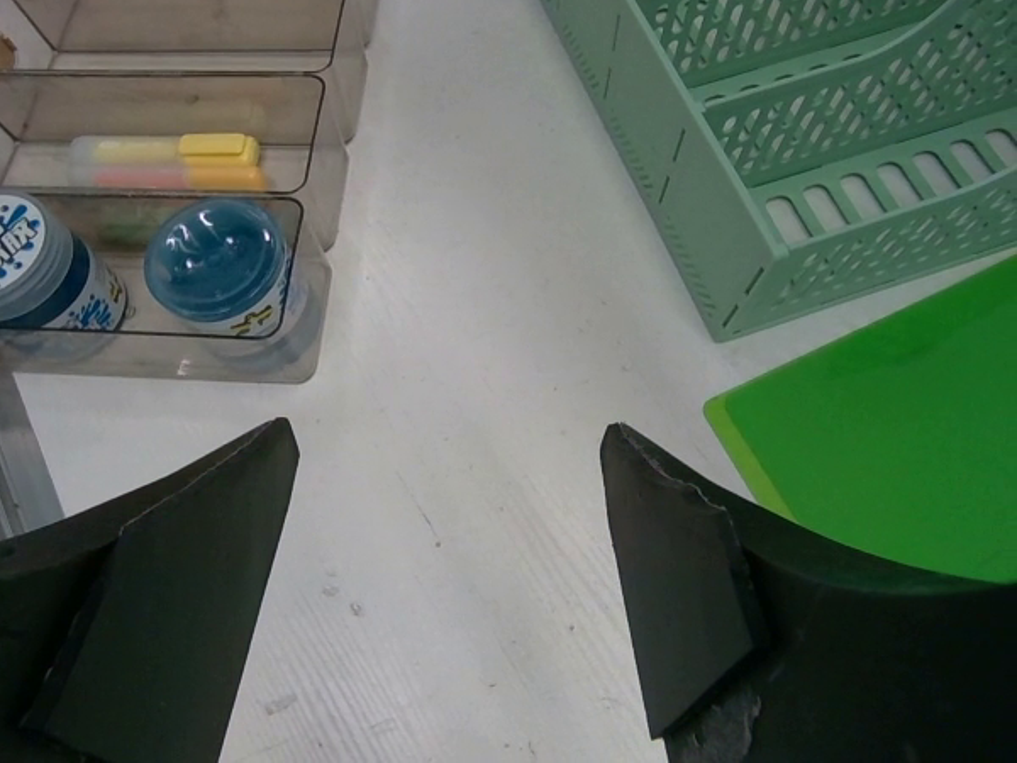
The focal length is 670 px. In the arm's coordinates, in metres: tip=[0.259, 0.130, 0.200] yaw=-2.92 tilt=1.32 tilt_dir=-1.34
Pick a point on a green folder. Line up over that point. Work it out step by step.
Green folder: at (878, 439)
Where the gripper would land: (473, 560)
Offset right in the image ≈ 0.202 m
Offset up in the image ≈ 0.058 m
Image right, in the arm's axes = (cos(yaw), sin(yaw)) = (cos(-2.92), sin(-2.92)) = (-0.976, -0.220)
Image up, in the arm's axes = (-sin(yaw), cos(yaw)) = (0.220, -0.976)
Move = offset right × image right + offset up × image up = 0.202 × (-0.976, -0.220) + 0.058 × (0.220, -0.976) = (-0.184, -0.101) m
Target = tip + move = (0.259, 0.130) + (-0.184, -0.101) = (0.075, 0.029) m
Length of the move = √((-0.184)² + (-0.101)²) = 0.210 m
Lined up to begin with (within 0.02 m)? 0.210 ≥ 0.02, so no
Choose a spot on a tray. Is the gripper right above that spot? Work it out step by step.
Tray: at (807, 111)
Where the gripper would land: (473, 560)
Offset right in the image ≈ 0.168 m
Offset up in the image ≈ 0.209 m
Image right, in the arm's axes = (cos(yaw), sin(yaw)) = (cos(-2.92), sin(-2.92)) = (-0.976, -0.220)
Image up, in the arm's axes = (-sin(yaw), cos(yaw)) = (0.220, -0.976)
Move = offset right × image right + offset up × image up = 0.168 × (-0.976, -0.220) + 0.209 × (0.220, -0.976) = (-0.118, -0.241) m
Target = tip + move = (0.259, 0.130) + (-0.118, -0.241) = (0.141, -0.111) m
Length of the move = √((-0.118)² + (-0.241)²) = 0.268 m
Lined up (within 0.02 m)? 0.268 ≥ 0.02, so no
